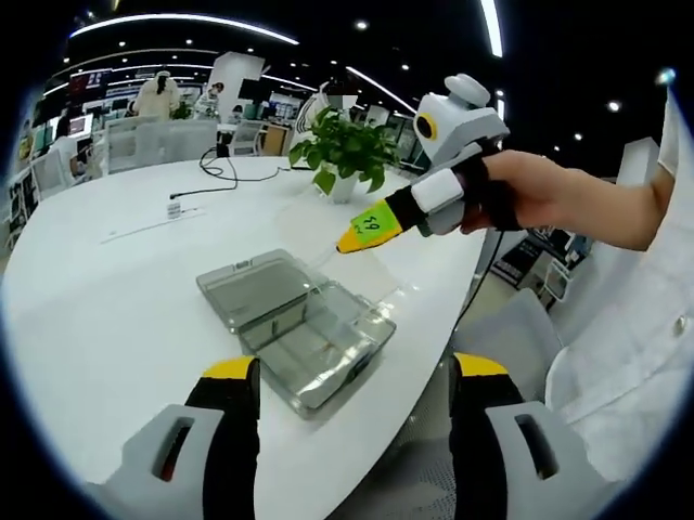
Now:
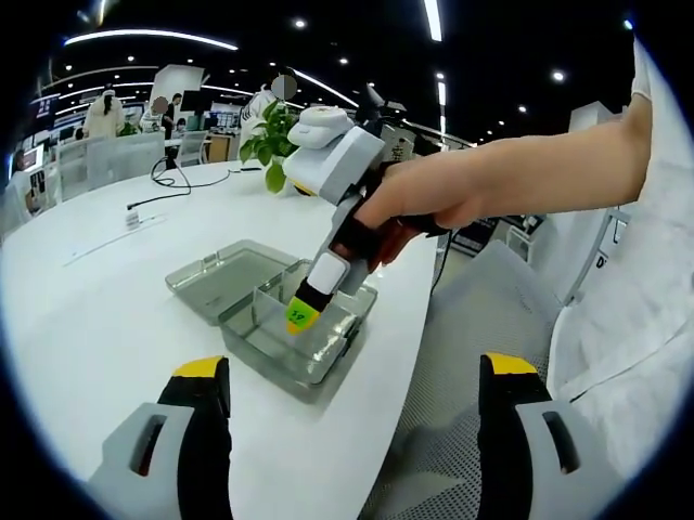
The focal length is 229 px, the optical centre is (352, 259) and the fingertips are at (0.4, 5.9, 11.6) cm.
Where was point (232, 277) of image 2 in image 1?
[261, 286]
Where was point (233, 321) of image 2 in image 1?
[251, 333]
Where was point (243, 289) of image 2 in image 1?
[270, 303]
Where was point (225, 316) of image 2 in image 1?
[246, 327]
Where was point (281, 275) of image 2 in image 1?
[307, 294]
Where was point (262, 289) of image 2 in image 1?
[288, 305]
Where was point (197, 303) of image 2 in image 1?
[223, 309]
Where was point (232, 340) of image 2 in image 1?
[247, 352]
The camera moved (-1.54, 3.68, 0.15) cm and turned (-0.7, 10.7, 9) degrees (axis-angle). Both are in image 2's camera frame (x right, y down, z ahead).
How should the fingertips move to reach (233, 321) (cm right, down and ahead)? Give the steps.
Match in image 1: (251, 333)
Lens distortion: too large to triangulate
Depth: about 21.2 cm
Right of the camera: about -12.5 cm
Down from the camera: about 6.6 cm
From the fingertips = (right, down, depth) - fingertips = (-12.5, 6.6, 21.2) - (0.4, 5.9, 11.6) = (-12.9, 0.7, 9.6) cm
Between the fingers? no
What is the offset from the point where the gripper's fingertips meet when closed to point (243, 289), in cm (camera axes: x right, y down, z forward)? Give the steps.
Match in image 1: (270, 303)
Lens distortion: small
Without the rotation = (270, 303) rotated by (0.7, -10.7, -9) degrees = (227, 321)
Shift in y = 321 - 289 = 32 px
Pixels from centre = 321 - 259 = 62 px
Depth = (focal length * move down - pixels from centre * move ahead) / shift = (229 * 3.68 - 62 * 0.15) / 32 = (842.72 - 9.3) / 32 = 833.42 / 32 = 26.0 cm
Right of the camera: about -13.5 cm
Down from the camera: about 3.9 cm
From the fingertips = (right, down, depth) - fingertips = (-13.5, 3.9, 26.0) - (0.4, 5.9, 11.6) = (-13.9, -2.0, 14.4) cm
Between the fingers? no
